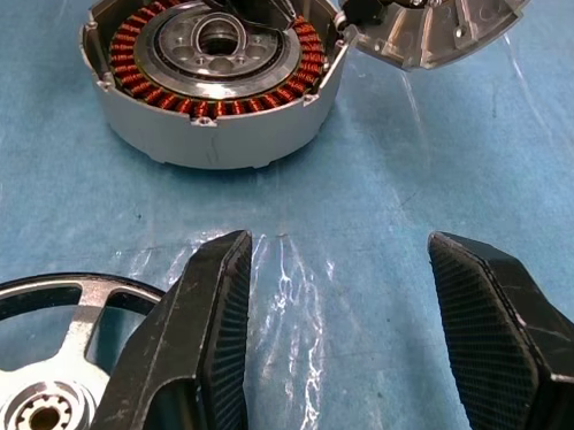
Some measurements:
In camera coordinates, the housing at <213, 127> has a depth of 14 cm.
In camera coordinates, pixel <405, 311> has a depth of 14 cm.
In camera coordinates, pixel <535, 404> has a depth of 6 cm.
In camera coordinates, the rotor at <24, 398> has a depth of 10 cm.
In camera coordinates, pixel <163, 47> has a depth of 16 cm.
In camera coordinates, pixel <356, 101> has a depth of 19 cm.
